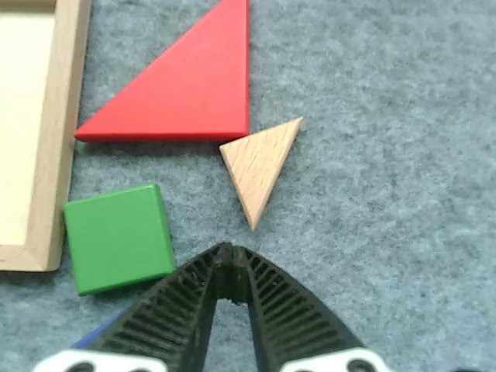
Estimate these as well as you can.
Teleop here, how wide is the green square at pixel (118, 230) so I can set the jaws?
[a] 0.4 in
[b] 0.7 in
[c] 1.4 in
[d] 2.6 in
[c] 1.4 in
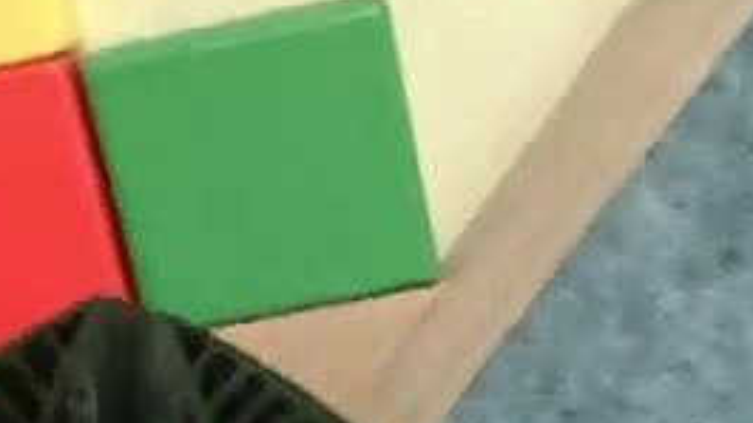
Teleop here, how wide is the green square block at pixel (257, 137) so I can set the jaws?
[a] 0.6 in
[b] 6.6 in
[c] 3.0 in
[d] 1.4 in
[d] 1.4 in
